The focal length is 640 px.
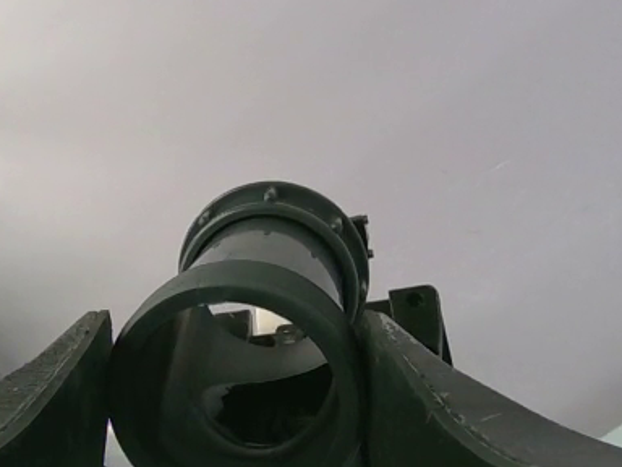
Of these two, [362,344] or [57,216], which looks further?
[57,216]

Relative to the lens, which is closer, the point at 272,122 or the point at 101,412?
the point at 101,412

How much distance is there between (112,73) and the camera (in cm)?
79.4

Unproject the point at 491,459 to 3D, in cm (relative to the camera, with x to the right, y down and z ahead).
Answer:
(2.0, 2.5, 7.1)

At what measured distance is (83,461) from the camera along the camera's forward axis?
10.6 centimetres

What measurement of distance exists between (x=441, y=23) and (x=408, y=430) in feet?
2.504

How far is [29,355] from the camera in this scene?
0.820m

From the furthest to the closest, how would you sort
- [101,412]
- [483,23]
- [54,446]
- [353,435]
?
[483,23], [353,435], [101,412], [54,446]

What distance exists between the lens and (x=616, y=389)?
82.5 centimetres

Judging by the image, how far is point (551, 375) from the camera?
2.704 ft

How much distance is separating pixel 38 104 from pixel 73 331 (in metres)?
0.762

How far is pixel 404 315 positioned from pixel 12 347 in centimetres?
70.6

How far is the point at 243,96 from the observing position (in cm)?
79.8

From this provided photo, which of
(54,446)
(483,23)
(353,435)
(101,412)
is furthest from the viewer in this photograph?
(483,23)

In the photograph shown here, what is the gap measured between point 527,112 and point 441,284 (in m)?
0.233

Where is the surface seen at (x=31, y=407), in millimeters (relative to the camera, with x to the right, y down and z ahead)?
(-40, 25, 86)

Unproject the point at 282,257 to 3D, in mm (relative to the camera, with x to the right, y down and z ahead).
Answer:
(-8, 6, 163)

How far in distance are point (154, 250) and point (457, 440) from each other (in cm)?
76.3

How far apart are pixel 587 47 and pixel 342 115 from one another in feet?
0.987

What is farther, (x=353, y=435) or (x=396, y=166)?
(x=396, y=166)

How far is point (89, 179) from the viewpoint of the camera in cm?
80.3

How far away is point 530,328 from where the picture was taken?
821mm

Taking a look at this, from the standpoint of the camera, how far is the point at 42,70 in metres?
0.793
